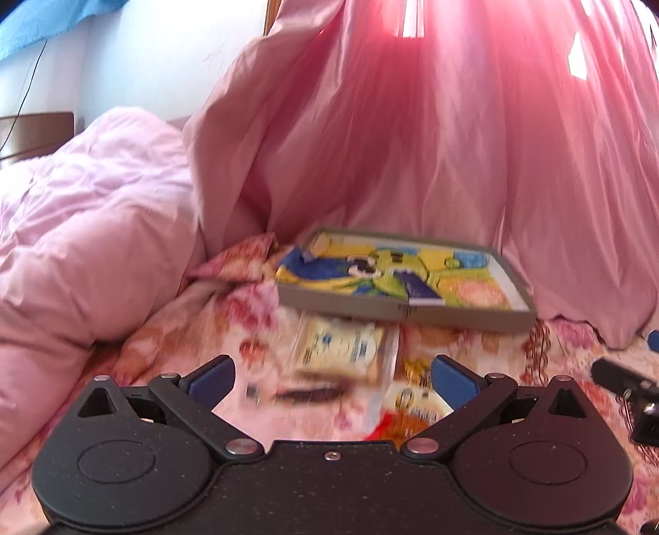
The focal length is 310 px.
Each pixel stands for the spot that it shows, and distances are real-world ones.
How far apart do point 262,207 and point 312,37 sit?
355 millimetres

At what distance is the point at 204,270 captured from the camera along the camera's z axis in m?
0.44

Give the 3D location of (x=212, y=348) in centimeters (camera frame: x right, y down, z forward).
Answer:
(-16.6, 8.8, 39.4)

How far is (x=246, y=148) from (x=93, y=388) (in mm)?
496

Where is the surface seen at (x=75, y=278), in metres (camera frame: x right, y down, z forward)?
(-0.289, -0.006, 0.255)

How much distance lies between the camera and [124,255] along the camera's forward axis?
1.078 ft

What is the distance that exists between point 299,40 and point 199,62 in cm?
51.1

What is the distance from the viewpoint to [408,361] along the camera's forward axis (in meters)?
0.38

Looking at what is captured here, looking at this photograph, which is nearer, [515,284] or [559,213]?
[515,284]

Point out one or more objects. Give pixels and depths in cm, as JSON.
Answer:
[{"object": "shallow grey box", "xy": [465, 319], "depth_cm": 35.8}, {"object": "pink curtain", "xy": [453, 136], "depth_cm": 50.2}, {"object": "cream snack packet", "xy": [340, 350], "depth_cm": 37.7}, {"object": "rumpled pink duvet", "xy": [82, 246], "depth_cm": 27.2}]

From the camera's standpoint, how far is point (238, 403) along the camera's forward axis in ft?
1.02

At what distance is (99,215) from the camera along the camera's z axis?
31.9 centimetres

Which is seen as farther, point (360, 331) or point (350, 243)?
point (350, 243)

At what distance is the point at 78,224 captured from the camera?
291 mm

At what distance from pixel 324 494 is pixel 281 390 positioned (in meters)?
0.31

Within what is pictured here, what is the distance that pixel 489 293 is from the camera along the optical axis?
1.332ft

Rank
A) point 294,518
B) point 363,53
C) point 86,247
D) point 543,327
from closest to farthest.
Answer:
1. point 294,518
2. point 86,247
3. point 543,327
4. point 363,53

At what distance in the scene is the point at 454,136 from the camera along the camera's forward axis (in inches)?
19.71
